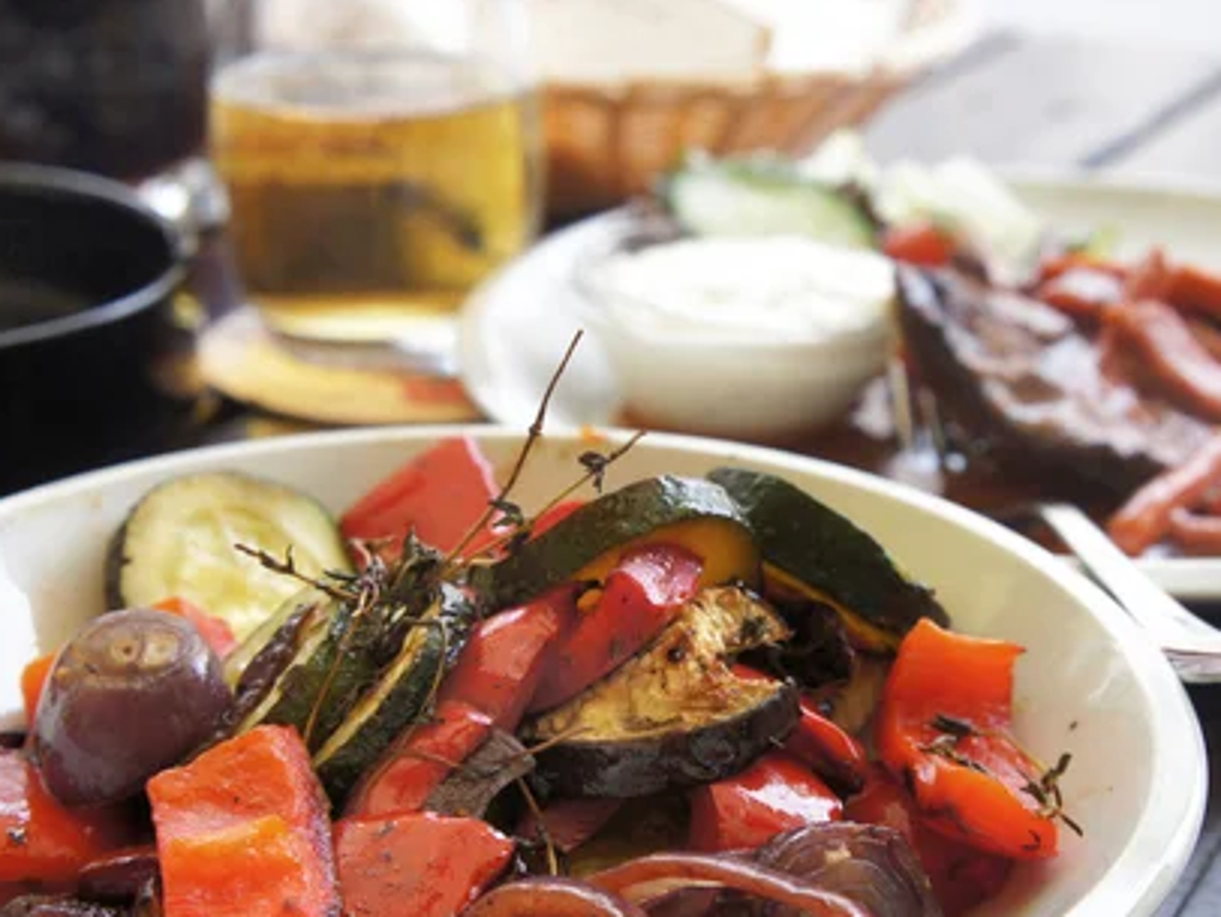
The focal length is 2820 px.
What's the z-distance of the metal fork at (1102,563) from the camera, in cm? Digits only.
64.3
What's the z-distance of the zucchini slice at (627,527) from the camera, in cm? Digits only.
53.1
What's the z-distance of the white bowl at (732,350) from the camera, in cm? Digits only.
79.0
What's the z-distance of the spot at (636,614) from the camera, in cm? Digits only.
53.2
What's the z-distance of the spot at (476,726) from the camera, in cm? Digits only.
51.6
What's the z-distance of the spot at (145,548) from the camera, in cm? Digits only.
59.0
